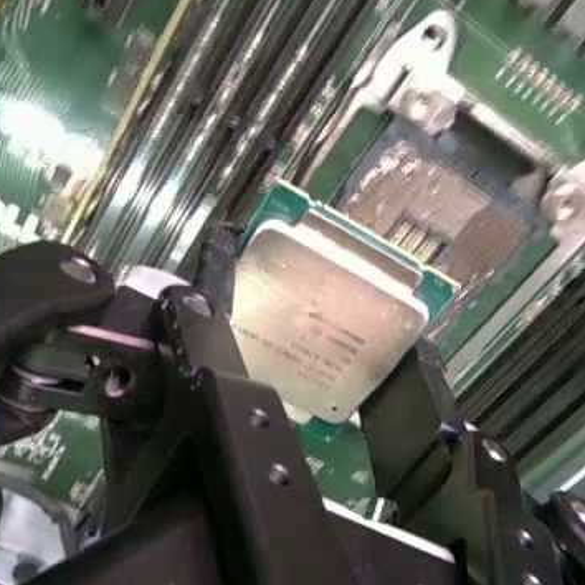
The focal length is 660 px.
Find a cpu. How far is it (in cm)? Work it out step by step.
Position in the image: (329, 328)
Edges: (237, 261), (400, 359)
Span in pixels = sqrt((400 - 237)^2 + (359 - 261)^2) = 190 px
Actual span ≈ 4.3 cm
Distance from the camera = focal length * actual span / span in pixels = 660 * 4.3 / 190 = 14.9 cm
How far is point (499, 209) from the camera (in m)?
0.17
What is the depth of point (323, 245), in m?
0.14
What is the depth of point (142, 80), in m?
0.16
